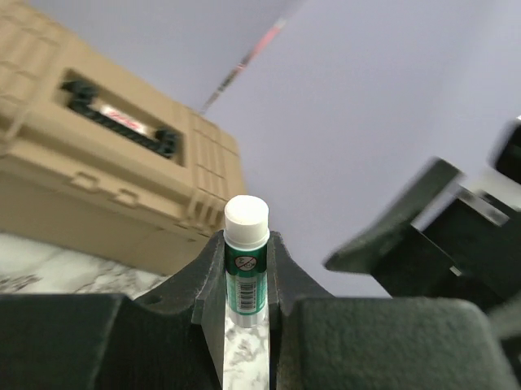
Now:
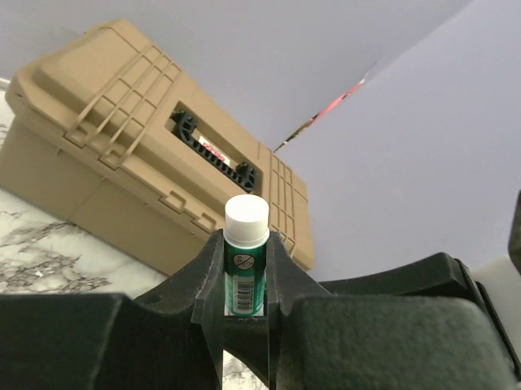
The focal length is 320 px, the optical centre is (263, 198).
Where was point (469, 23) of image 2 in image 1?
out of view
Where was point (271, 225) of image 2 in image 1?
[199, 188]
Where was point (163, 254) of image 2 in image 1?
[93, 238]
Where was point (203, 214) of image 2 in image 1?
[121, 189]
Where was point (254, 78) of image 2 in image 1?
[162, 30]
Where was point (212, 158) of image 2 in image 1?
[121, 127]
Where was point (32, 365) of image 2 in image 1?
on the gripper
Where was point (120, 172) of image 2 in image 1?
[10, 160]
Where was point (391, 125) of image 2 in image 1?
[314, 65]
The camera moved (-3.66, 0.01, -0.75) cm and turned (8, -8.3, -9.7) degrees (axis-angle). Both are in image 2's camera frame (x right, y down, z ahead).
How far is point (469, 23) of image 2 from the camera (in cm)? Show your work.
Match in image 1: out of view, so can't triangulate
Depth ≈ 72.3 cm
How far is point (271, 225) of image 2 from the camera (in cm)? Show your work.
Match in image 1: (199, 188)
Lens distortion: small
With the camera's turn undone = (199, 188) rotated by (-8, 8.3, 9.7) degrees = (245, 226)
Shift in x = 245 - 271 = -26 px
Pixels from centre = 245 - 263 = -18 px
Depth = (focal length * move right - pixels from centre * move ahead) / shift = (320 * (-3.66) - (-18) * (-0.75)) / (-26) = (-1171.2 - 13.5) / (-26) = -1184.7 / (-26) = 45.6 cm
